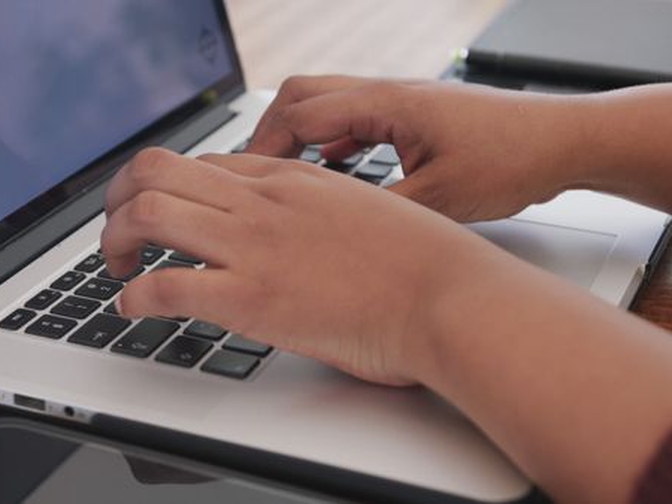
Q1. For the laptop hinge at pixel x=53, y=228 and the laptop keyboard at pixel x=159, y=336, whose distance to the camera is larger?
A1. Farther: the laptop hinge

